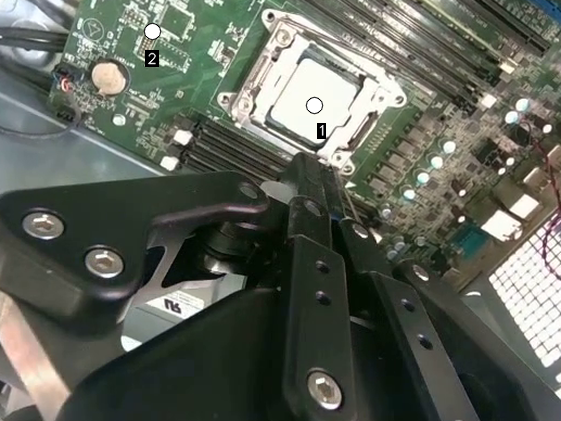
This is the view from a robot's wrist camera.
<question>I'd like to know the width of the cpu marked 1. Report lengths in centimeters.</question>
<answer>Approx. 4.3 centimeters</answer>
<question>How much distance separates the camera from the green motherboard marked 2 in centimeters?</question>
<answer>Approx. 25.2 centimeters</answer>
